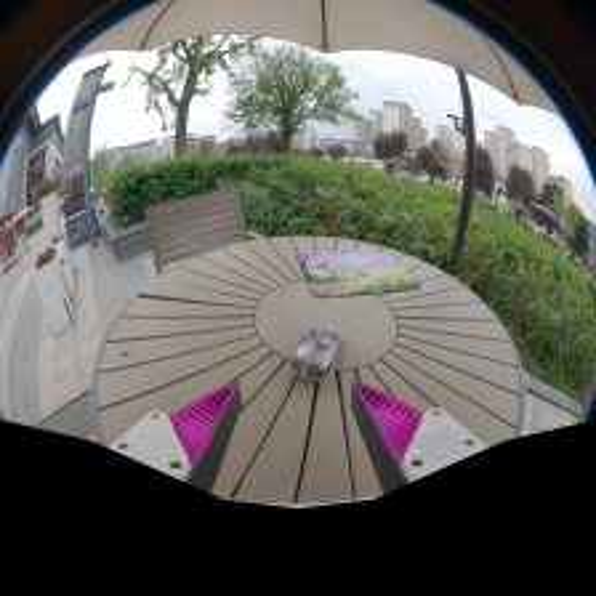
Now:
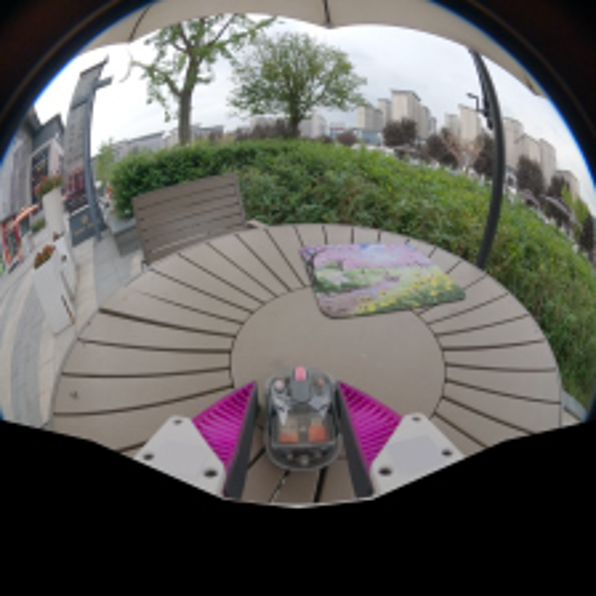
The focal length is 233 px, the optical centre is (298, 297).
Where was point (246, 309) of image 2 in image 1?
[260, 293]
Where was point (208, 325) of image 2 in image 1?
[234, 302]
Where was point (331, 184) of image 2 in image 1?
[320, 199]
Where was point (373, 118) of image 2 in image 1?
[364, 130]
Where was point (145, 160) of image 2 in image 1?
[143, 170]
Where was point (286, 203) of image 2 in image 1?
[277, 216]
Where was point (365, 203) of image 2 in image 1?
[351, 217]
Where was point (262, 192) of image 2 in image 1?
[255, 206]
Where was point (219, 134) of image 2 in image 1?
[211, 144]
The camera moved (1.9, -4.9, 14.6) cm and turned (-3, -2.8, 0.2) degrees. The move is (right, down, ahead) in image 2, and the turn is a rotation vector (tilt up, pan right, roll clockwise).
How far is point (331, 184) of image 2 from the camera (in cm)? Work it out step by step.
In image 1: (320, 199)
Lens distortion: too large to triangulate
Estimated depth ≈ 197.8 cm
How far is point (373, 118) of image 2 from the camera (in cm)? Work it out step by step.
In image 1: (364, 130)
Lens distortion: too large to triangulate
Estimated depth ≈ 444.2 cm
